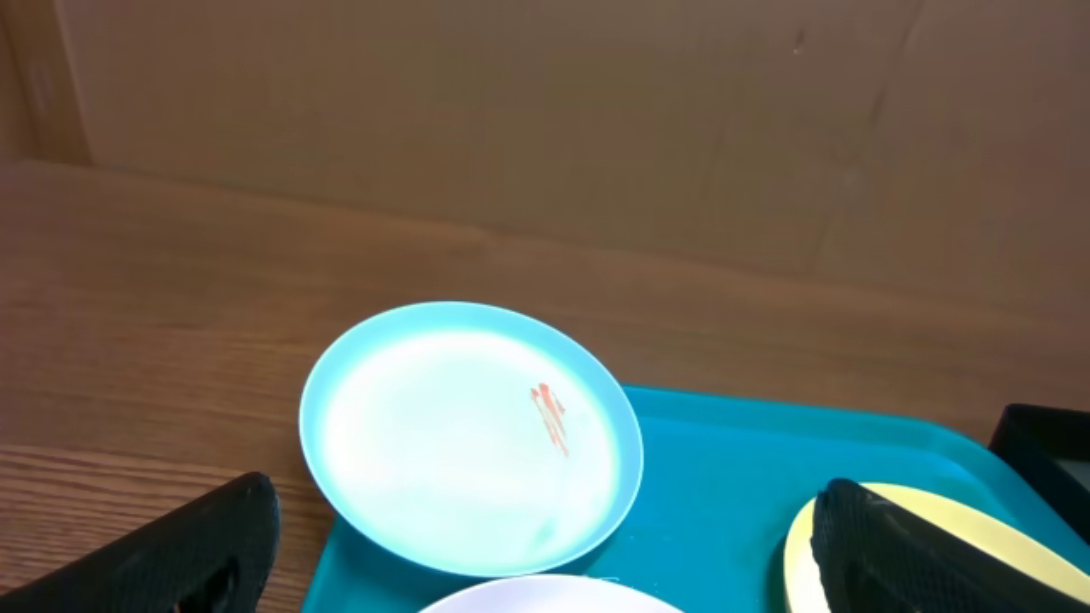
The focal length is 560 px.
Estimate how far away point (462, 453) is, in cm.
30.8
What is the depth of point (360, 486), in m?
0.271
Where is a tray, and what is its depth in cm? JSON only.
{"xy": [743, 453], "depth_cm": 35.7}
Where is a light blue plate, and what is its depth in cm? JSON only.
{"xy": [470, 428], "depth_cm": 32.3}
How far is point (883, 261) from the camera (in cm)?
62.9
